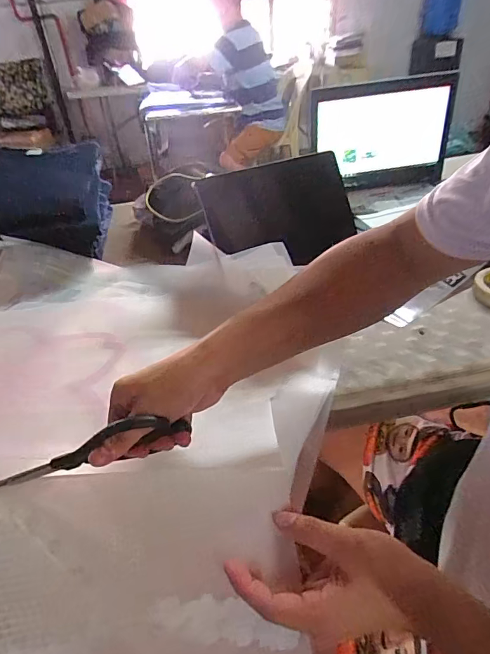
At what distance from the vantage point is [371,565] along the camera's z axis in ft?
0.934

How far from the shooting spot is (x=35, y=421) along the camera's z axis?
0.443m

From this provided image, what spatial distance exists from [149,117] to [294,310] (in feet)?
7.658

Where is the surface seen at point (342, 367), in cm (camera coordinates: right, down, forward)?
(11.9, 4.9, 52.1)

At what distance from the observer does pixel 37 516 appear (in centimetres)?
36.2

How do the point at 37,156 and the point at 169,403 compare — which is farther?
the point at 37,156

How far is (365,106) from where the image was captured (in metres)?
0.911

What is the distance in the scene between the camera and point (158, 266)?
69.1 cm

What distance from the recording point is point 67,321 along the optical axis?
60.5 centimetres

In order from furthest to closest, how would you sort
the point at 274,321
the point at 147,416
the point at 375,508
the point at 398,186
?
the point at 398,186 → the point at 375,508 → the point at 274,321 → the point at 147,416

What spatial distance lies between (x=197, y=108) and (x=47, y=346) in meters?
2.292

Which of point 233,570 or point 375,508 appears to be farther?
point 375,508

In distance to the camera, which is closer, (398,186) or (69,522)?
(69,522)

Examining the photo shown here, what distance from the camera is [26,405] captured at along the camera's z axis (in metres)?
0.464

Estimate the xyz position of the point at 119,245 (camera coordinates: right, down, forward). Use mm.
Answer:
(-259, -169, 882)

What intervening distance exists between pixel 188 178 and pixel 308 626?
763 millimetres

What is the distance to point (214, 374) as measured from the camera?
1.187ft

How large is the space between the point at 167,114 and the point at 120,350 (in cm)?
214.0

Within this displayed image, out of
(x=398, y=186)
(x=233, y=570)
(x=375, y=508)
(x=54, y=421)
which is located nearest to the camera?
(x=233, y=570)

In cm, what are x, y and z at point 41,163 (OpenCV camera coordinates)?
(-40.3, -32.4, 84.6)

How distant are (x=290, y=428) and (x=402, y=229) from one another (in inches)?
8.83

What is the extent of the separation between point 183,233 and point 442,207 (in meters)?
0.516

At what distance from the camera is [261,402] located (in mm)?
473
